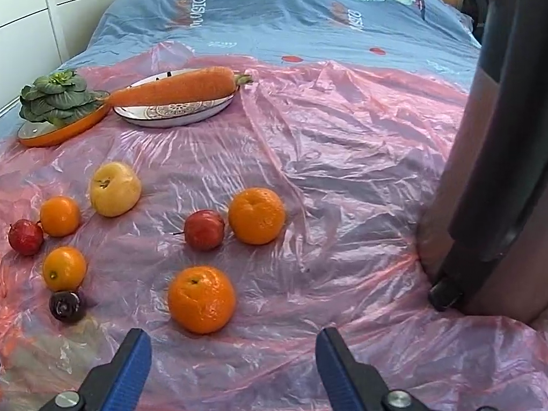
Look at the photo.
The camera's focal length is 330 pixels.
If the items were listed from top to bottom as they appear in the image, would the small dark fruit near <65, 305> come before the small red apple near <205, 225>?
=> no
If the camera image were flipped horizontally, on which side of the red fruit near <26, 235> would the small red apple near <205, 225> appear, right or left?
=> left
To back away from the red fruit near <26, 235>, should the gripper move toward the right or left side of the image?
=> right
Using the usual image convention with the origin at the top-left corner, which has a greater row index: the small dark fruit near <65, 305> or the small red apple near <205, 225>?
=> the small dark fruit
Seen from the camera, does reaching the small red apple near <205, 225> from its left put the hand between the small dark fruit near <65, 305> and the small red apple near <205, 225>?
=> yes
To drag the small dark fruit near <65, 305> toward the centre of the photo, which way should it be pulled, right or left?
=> right
